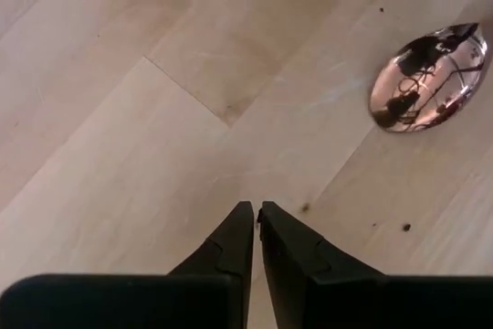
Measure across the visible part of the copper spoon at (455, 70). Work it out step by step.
Real size ≈ 3.3 cm
Edges: (422, 37), (476, 91)
Apparent size = √((476 - 422)² + (91 - 37)²) = 76 px
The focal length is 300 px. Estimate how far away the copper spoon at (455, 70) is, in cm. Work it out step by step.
Depth = focal length · real size / apparent size = 300 · 3.3 / 76 = 13.0 cm
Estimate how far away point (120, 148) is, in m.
0.116
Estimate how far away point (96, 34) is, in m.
0.119
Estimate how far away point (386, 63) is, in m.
0.126
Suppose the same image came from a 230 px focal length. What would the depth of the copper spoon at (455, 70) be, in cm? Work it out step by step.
Depth = focal length · real size / apparent size = 230 · 3.3 / 76 = 10.0 cm
